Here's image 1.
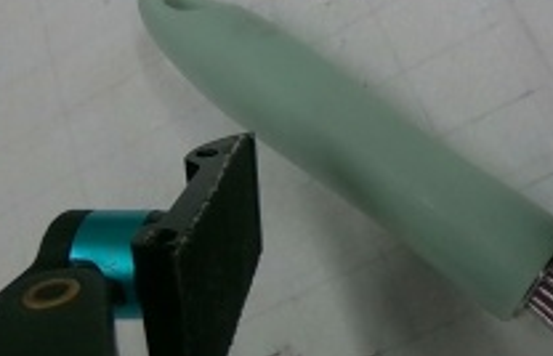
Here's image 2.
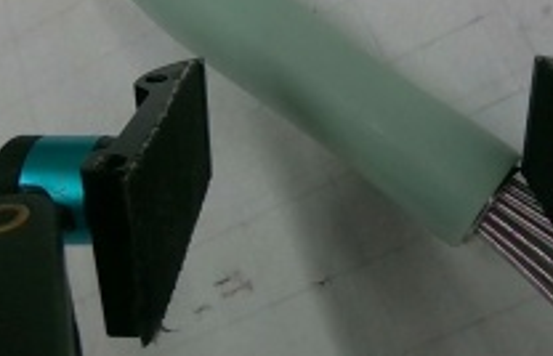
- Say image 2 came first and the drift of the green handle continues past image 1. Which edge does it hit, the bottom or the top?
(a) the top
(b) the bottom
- b
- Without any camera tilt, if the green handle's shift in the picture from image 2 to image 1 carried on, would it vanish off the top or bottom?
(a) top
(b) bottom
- b
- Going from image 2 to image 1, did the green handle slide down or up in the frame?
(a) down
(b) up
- a
